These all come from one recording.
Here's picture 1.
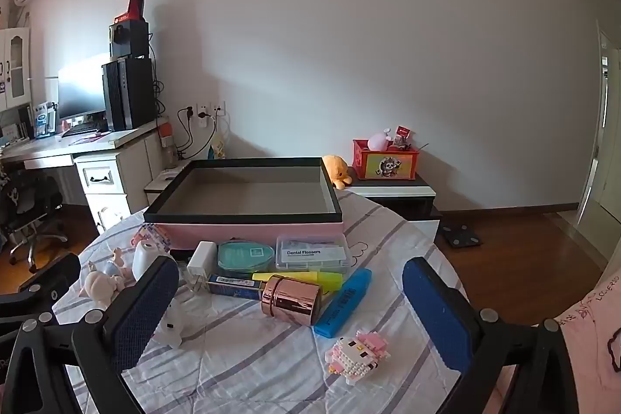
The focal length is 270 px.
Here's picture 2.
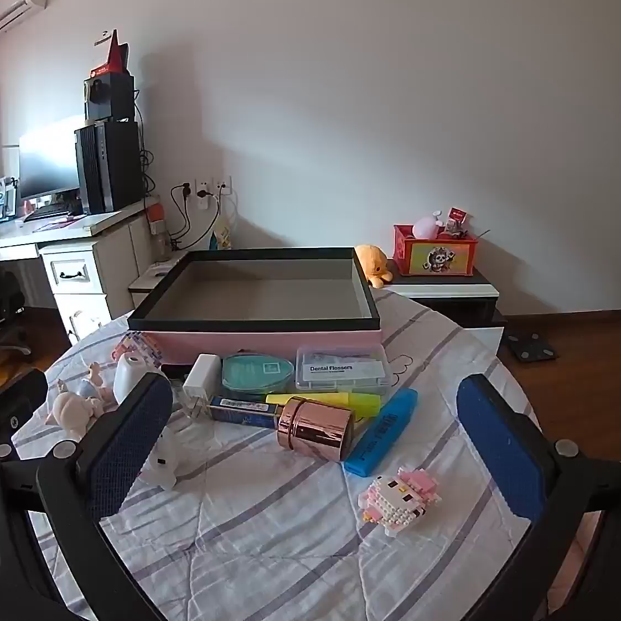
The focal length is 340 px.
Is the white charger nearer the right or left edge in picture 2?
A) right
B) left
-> B
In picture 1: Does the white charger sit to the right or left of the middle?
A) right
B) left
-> B
